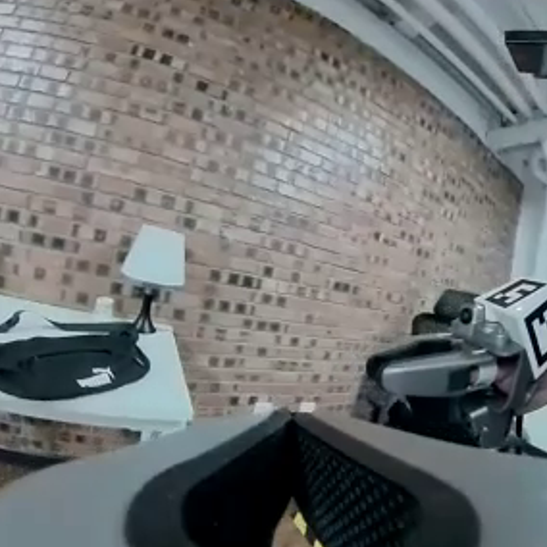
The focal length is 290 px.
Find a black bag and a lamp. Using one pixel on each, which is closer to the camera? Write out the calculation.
Black bag: pixel (103, 359), depth ≈ 58.4 cm
Lamp: pixel (155, 264), depth ≈ 86.9 cm
Compare the depths: 58.4 < 86.9
Answer: black bag
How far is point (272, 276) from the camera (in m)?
1.264
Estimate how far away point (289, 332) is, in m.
1.339
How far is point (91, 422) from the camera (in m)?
0.462
